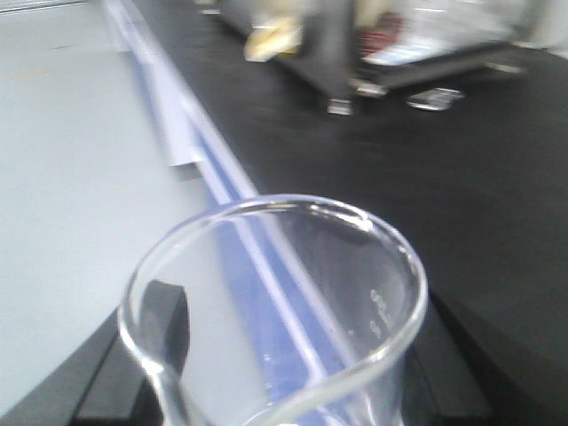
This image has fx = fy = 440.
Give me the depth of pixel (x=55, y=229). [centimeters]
around 165.9 cm

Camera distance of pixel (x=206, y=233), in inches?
around 5.0 in

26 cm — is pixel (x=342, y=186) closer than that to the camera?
no

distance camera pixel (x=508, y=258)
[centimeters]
around 44.2 cm

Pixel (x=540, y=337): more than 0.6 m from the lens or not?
no

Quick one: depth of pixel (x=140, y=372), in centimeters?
around 8.4 cm

